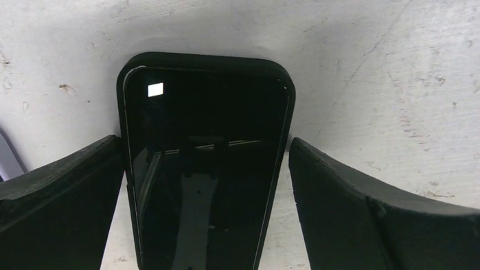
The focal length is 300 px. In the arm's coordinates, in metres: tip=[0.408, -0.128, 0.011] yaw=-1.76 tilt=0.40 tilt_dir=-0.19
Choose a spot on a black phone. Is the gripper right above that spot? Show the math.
Black phone: pixel (207, 104)
Spot straight below the gripper: (204, 142)
Gap right in the picture ~ 0.002 m
Gap up in the picture ~ 0.026 m
Picture right, in the arm's axes = (cos(yaw), sin(yaw)) = (cos(-1.76), sin(-1.76)) = (-0.188, -0.982)
Picture up, in the arm's axes = (-sin(yaw), cos(yaw)) = (0.982, -0.188)
Move = gap right * picture right + gap up * picture up = 0.002 * (-0.188, -0.982) + 0.026 * (0.982, -0.188) = (0.025, -0.007) m
Target = tip + move = (0.408, -0.128) + (0.025, -0.007) = (0.433, -0.135) m
Length of the move = sqrt(0.025**2 + (-0.007)**2) = 0.026 m
Lined up (within 0.02 m)? 0.026 >= 0.02, so no
